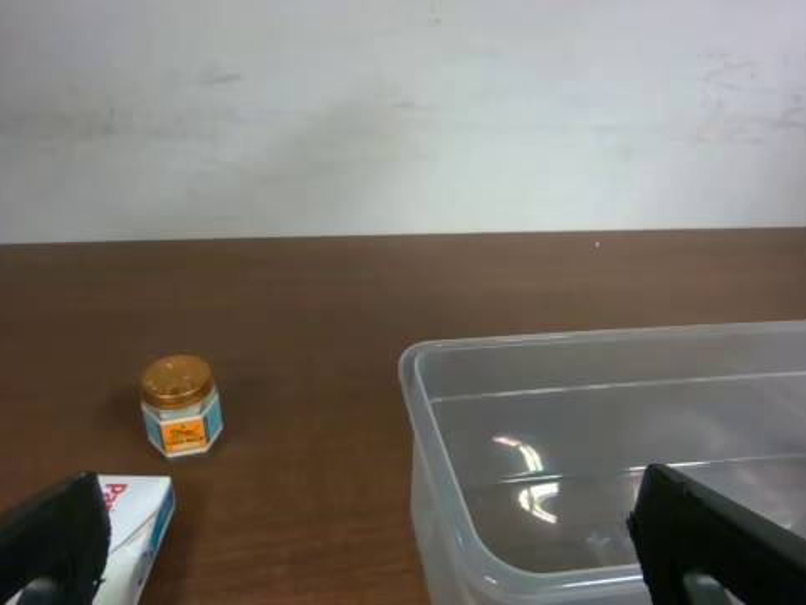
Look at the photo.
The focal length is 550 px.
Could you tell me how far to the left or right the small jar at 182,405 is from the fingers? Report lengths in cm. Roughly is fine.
For the small jar at 182,405: 11 cm to the left.
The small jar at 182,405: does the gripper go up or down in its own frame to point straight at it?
To aim directly at the small jar at 182,405, the end effector must shift, in its own frame, down.
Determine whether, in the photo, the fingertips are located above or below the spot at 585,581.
In the photo, the fingertips are above the spot at 585,581.
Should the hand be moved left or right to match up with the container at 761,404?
I'm going with right.
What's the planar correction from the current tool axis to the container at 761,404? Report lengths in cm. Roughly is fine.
The in-plane displacement from the gripper axis to the container at 761,404 amounts to 23 cm to the right and 13 cm down.
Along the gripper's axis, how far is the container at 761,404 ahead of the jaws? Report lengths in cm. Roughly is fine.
Looks like 20 cm.
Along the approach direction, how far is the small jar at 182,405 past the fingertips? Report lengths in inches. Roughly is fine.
7 in.
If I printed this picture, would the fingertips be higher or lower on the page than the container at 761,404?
The fingertips are lower in the picture.
